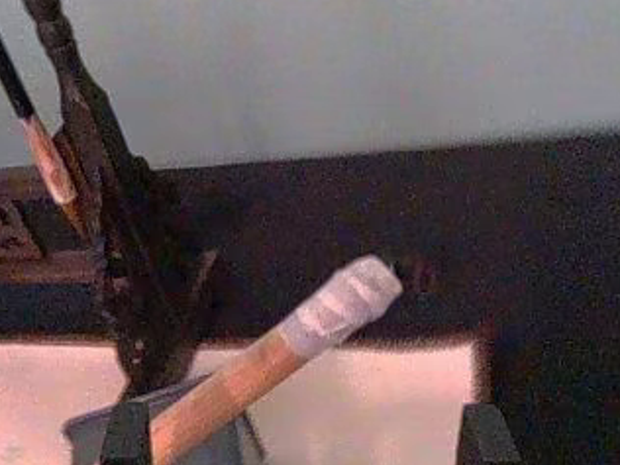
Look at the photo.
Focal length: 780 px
estimated depth of the spot at <34, 44>	47.1 centimeters
camera range to the spot at <126, 8>	44.2 centimeters
nearest pick (the spot at <399, 354>, the spot at <136, 464>)	the spot at <136, 464>
measured distance the spot at <126, 8> to the spot at <234, 332>	20.6 centimeters
camera depth of the spot at <95, 418>	27.0 centimeters
closest between the spot at <234, 332> and the spot at <338, 452>	the spot at <338, 452>
range the spot at <34, 44> to the spot at <95, 418>	29.0 centimeters
